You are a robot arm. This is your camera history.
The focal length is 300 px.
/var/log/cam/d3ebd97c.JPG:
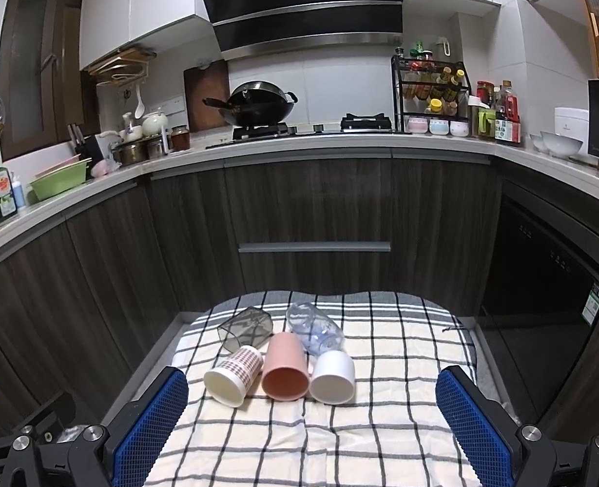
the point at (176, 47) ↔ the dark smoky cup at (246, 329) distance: 168 cm.
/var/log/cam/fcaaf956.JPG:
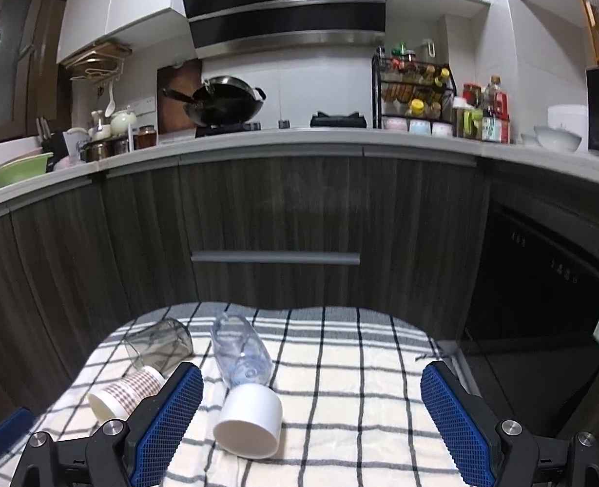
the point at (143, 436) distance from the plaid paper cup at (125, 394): 28 cm.
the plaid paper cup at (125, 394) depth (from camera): 27 cm.
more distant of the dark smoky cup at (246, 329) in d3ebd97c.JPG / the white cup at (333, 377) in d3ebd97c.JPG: The dark smoky cup.
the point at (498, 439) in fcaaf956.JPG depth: 5 cm.
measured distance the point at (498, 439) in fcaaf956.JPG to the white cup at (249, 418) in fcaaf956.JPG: 24 cm.
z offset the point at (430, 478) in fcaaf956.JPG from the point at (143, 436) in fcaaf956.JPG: 15 cm.
